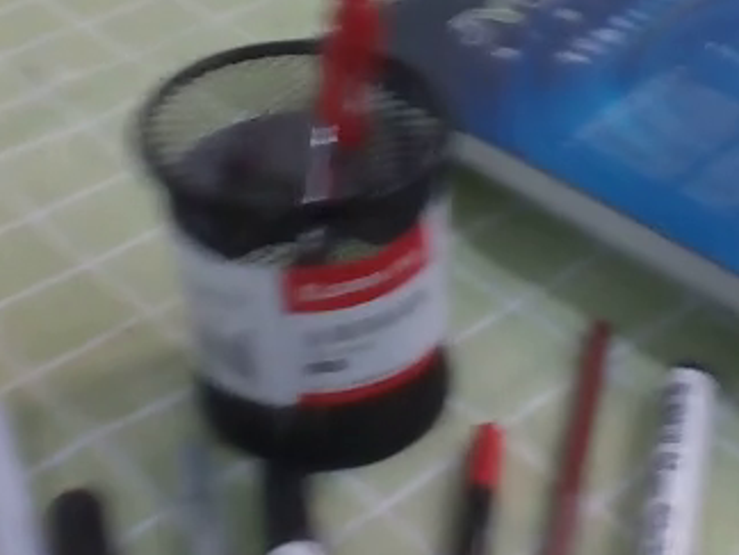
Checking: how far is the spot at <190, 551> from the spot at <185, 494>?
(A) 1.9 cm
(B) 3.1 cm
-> (A)
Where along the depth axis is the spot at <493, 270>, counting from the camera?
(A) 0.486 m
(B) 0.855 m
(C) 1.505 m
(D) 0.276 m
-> (A)
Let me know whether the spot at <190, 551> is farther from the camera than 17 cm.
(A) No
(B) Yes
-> (B)
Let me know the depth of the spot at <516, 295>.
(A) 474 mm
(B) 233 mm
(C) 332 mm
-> (A)
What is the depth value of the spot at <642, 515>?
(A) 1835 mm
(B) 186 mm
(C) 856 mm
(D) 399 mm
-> (D)
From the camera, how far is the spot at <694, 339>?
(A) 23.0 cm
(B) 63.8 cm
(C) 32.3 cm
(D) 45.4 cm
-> (D)
